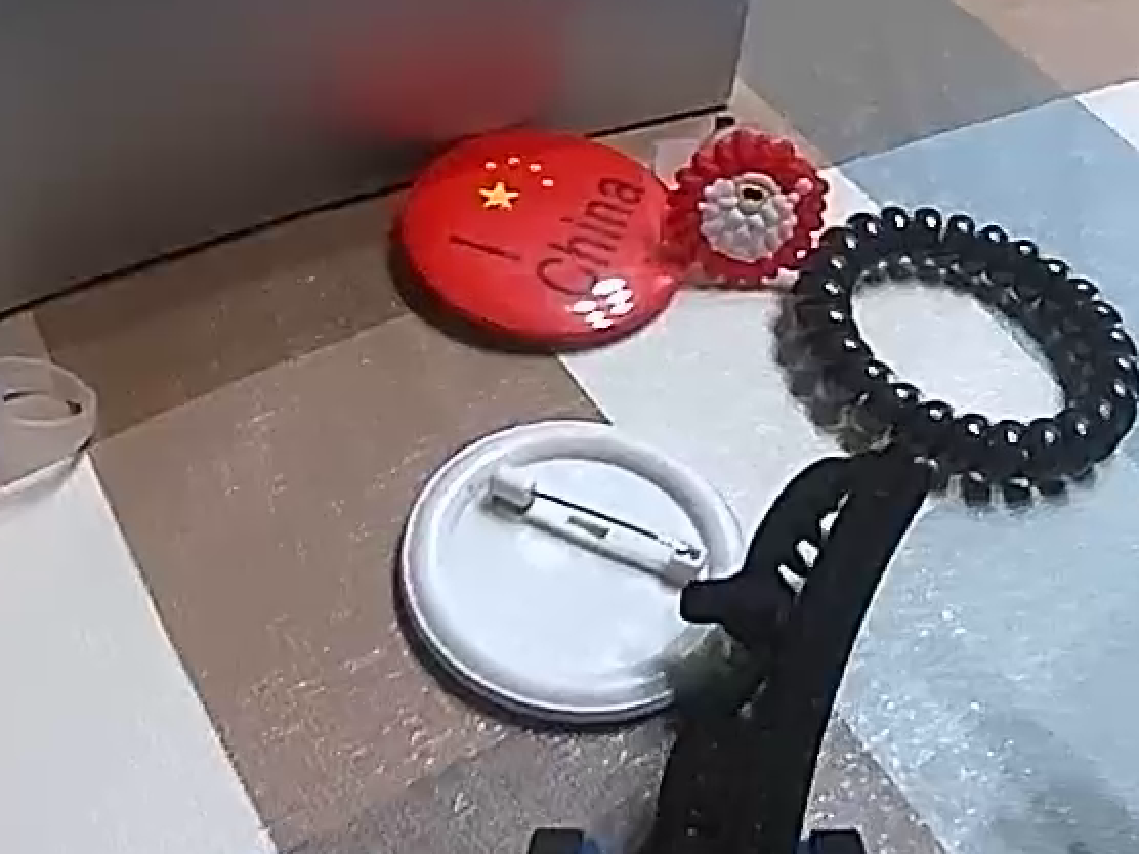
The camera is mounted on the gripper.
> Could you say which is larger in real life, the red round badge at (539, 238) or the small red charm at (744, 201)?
the red round badge
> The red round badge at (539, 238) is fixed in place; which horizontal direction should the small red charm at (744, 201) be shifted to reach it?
left
